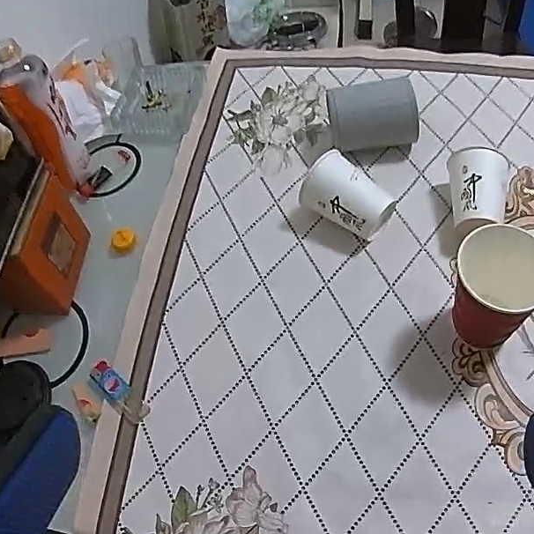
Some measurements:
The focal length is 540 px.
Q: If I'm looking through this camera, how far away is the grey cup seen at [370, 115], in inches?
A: 24.7 in
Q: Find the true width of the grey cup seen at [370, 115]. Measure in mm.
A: 108 mm
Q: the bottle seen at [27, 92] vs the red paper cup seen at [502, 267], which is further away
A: The bottle
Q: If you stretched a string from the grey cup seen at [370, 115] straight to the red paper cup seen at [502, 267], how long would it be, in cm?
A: 26.5 cm
